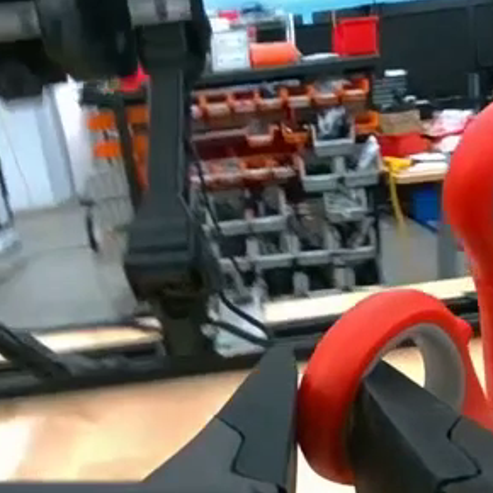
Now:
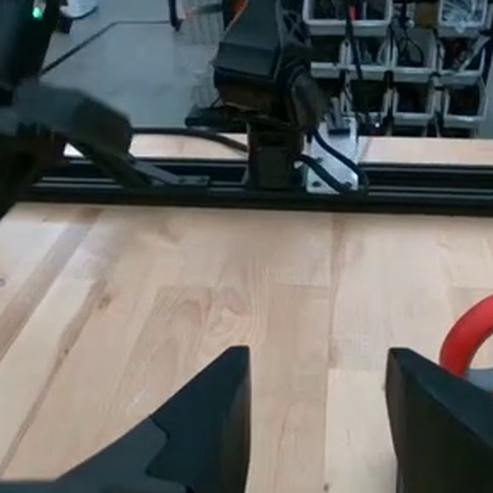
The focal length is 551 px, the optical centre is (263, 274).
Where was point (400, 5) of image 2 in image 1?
[292, 205]
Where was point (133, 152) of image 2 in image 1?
[47, 343]
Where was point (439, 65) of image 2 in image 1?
[336, 246]
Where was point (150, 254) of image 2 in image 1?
[69, 437]
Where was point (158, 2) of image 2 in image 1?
[77, 230]
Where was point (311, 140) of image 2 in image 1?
[219, 302]
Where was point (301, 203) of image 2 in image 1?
[215, 364]
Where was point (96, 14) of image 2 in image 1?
[16, 248]
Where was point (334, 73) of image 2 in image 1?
[244, 266]
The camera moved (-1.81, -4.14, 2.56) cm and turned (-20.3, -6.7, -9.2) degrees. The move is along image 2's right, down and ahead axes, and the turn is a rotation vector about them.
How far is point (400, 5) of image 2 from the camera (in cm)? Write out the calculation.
In image 1: (292, 205)
Lens distortion: small
Without the rotation = (292, 205) rotated by (20.3, 6.7, 9.2) degrees = (394, -2)
Parallax in y = -2 - 5 = -7 px, too small to triangulate
Estimated depth ≈ 190.1 cm
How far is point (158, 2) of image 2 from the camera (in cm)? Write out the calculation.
In image 1: (77, 230)
Lens distortion: small
Without the rotation = (77, 230) rotated by (20.3, 6.7, 9.2) degrees = (158, -3)
Parallax in y = -3 - 2 = -5 px, too small to triangulate
Estimated depth ≈ 483.6 cm
